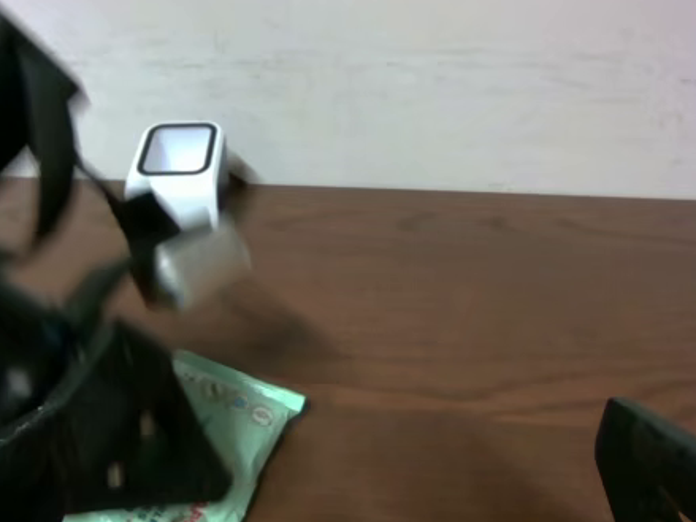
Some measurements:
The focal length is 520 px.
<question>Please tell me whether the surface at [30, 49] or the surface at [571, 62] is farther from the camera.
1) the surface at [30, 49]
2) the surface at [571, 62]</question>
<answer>2) the surface at [571, 62]</answer>
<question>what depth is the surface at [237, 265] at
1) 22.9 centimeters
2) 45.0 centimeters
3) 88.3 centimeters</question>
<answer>1) 22.9 centimeters</answer>
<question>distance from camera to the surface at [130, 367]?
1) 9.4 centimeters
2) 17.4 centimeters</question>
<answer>2) 17.4 centimeters</answer>
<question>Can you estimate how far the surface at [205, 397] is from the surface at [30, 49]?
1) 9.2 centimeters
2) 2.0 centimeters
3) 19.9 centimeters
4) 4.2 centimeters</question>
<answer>3) 19.9 centimeters</answer>
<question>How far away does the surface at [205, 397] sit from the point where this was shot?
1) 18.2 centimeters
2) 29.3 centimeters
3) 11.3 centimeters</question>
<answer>2) 29.3 centimeters</answer>
